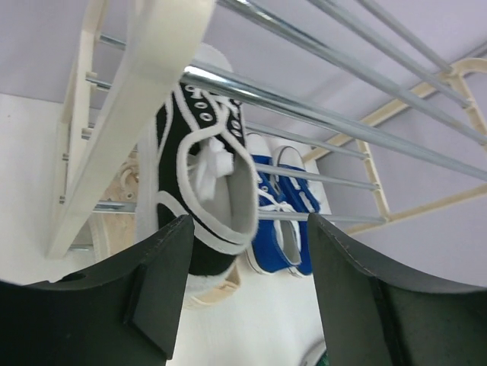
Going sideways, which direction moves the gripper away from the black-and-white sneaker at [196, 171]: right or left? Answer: Right
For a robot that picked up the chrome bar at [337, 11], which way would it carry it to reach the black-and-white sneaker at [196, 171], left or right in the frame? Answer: Left
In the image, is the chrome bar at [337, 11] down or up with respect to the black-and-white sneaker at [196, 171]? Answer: Up
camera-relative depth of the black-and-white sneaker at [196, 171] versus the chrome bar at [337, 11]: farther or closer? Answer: Closer
